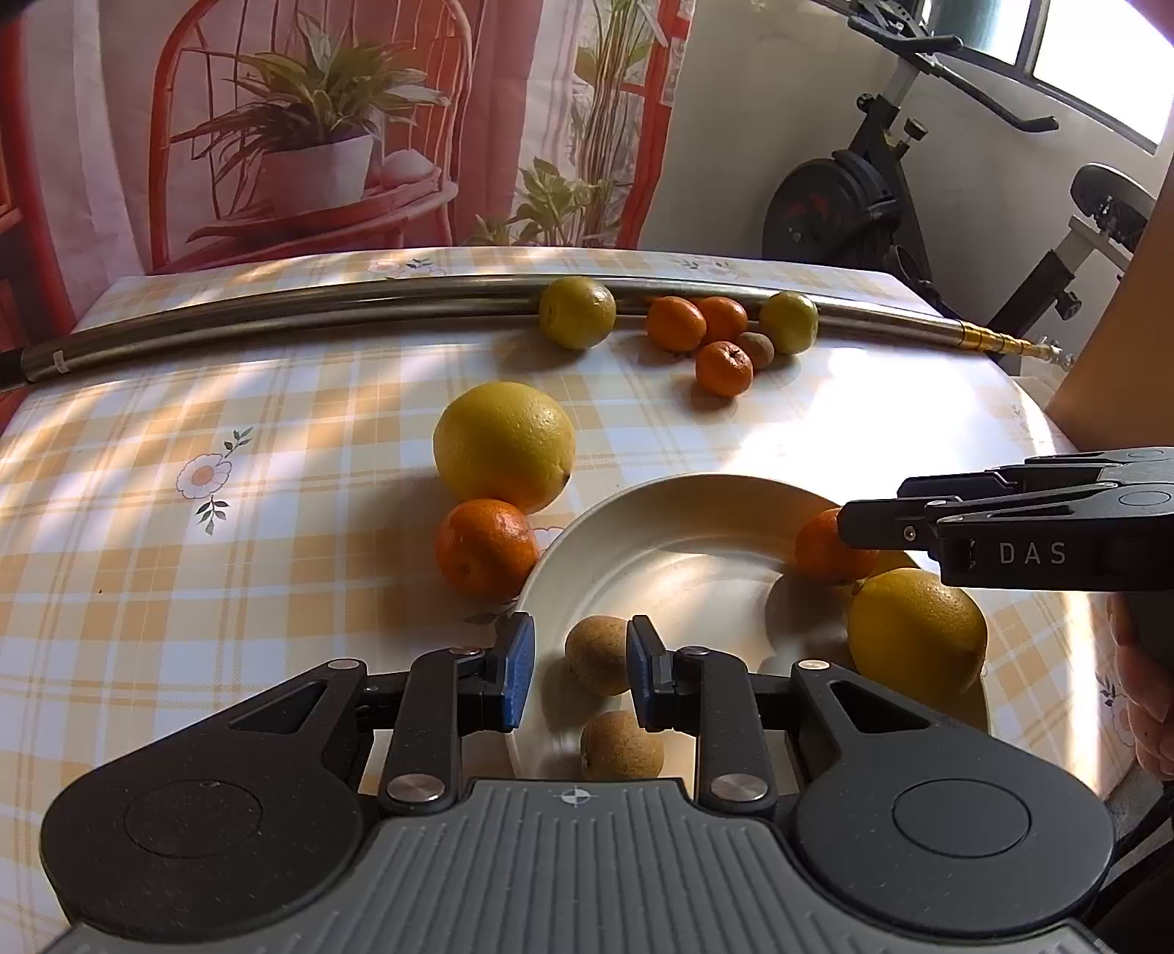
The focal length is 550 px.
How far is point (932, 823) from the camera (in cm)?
4.6
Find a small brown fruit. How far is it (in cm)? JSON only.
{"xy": [596, 654], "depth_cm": 16.1}
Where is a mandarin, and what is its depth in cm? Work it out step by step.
Position in the image: (485, 545)
Opposite edges: (459, 593), (511, 505)
Size in the image = sqrt((511 - 459)^2 + (593 - 505)^2) = 102 px
Physical size: about 3.8 cm
Distance = focal length * physical size / size in the image = 550 * 3.8 / 102 = 20.5 cm
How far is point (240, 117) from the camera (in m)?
0.384
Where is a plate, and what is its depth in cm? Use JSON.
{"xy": [660, 543], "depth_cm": 23.3}
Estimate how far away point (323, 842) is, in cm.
4.7
